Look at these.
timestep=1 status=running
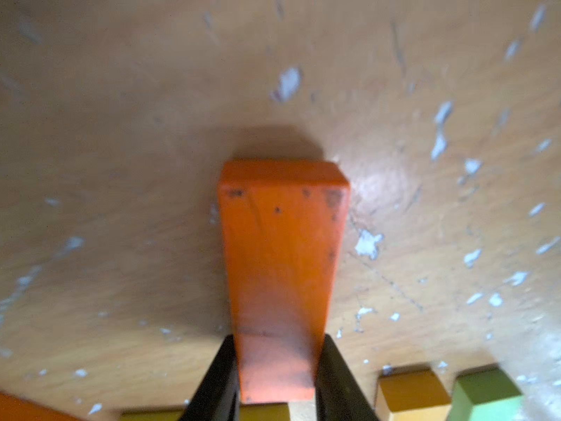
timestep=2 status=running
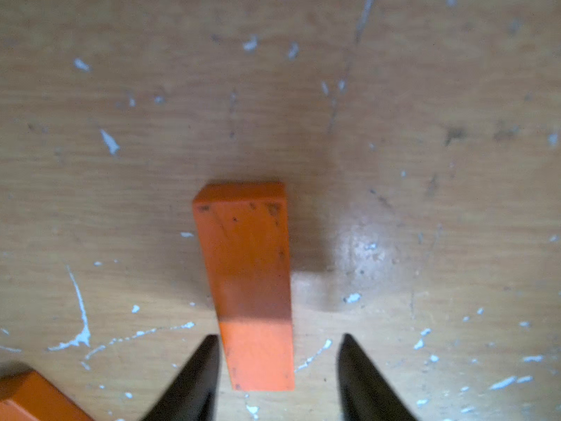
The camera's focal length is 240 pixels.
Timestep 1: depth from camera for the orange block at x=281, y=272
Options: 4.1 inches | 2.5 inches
2.5 inches
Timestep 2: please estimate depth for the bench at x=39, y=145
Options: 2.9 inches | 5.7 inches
2.9 inches
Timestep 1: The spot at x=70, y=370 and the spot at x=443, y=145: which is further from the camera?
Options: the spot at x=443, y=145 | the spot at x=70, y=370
the spot at x=70, y=370
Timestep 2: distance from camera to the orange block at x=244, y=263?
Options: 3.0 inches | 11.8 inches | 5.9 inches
3.0 inches
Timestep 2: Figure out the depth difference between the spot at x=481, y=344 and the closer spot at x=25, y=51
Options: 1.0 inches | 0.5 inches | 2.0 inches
2.0 inches
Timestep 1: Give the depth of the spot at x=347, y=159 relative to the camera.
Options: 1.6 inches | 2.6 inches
2.6 inches
